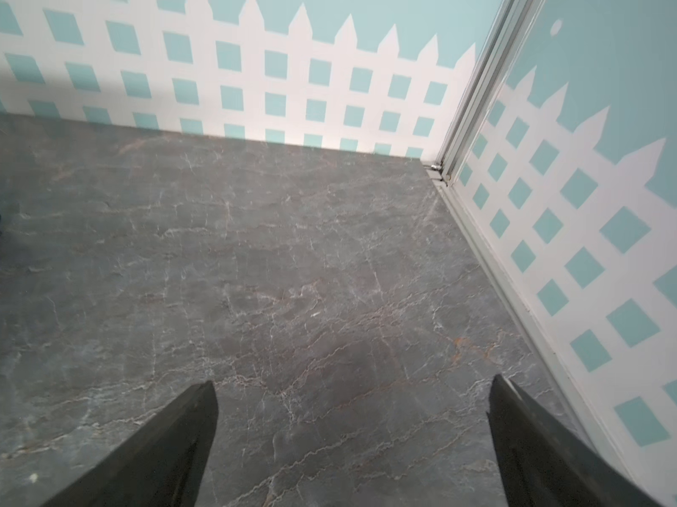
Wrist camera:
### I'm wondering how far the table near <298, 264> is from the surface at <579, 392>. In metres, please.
Approximately 0.307 m

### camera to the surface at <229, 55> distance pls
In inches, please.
Approximately 15.0 in

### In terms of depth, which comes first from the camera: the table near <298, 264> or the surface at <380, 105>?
The table near <298, 264>

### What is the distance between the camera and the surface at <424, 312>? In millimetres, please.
Approximately 268 mm

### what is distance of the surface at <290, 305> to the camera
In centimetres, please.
Approximately 24.9 cm

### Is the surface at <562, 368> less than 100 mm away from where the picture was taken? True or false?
False

